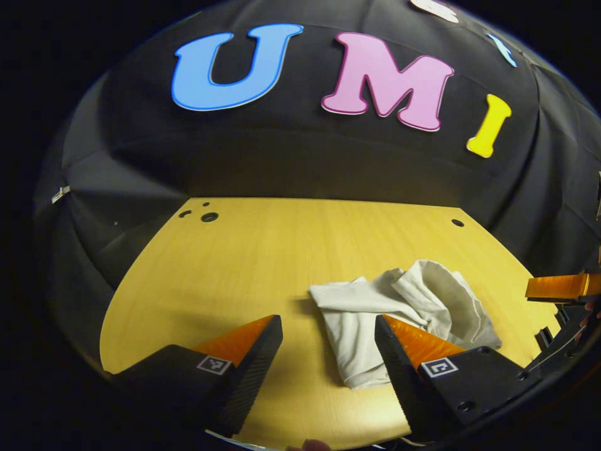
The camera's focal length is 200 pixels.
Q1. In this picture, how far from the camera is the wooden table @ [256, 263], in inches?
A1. Roughly 15.6 inches

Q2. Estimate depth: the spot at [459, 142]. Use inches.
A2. Roughly 16.9 inches

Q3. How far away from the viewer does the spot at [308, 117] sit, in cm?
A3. Roughly 41.9 centimetres

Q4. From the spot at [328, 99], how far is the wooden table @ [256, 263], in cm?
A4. Roughly 44.2 centimetres

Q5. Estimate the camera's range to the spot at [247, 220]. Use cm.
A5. Roughly 54.1 centimetres

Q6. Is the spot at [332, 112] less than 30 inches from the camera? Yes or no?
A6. Yes

